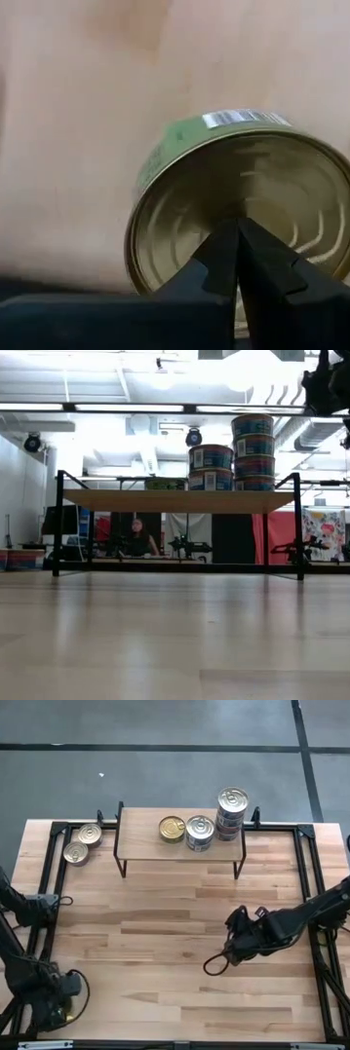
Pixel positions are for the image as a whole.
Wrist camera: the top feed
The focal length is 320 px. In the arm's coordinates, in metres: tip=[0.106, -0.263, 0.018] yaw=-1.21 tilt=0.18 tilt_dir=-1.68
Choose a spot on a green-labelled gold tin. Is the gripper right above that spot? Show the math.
Green-labelled gold tin: pixel (249, 210)
Where the gripper would land: (221, 191)
Error right in the image ≈ 0.004 m
Error up in the image ≈ 0.006 m (as if seen from straight overhead; perspective puts the point's pixel below the landing spot)
Image right, in the arm's axes = (cos(yaw), sin(yaw)) = (cos(-1.21), sin(-1.21)) = (0.353, -0.936)
Image up, in the arm's axes = (-sin(yaw), cos(yaw)) = (0.936, 0.353)
Move = error right * image right + error up * image up = 0.004 * (0.353, -0.936) + 0.006 * (0.936, 0.353) = (0.007, -0.002) m
Goal = tip + move = (0.106, -0.263) + (0.007, -0.002) = (0.113, -0.265) m
Length of the move = sqrt(0.007^2 + (-0.002)^2) = 0.007 m
Lined up (within 0.02 m)? 0.007 < 0.02, so yes
